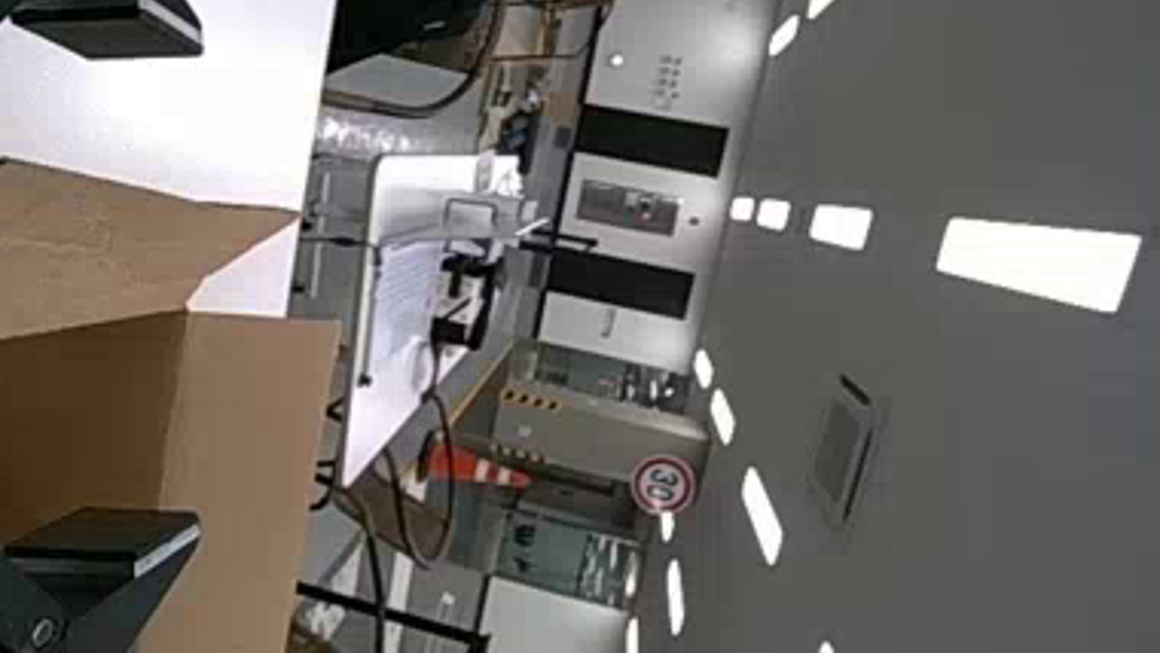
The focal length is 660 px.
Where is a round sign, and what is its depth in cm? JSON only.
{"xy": [663, 486], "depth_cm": 490.8}
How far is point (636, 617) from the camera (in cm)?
1054.5
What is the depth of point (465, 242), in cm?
146.1
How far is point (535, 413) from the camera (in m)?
8.338
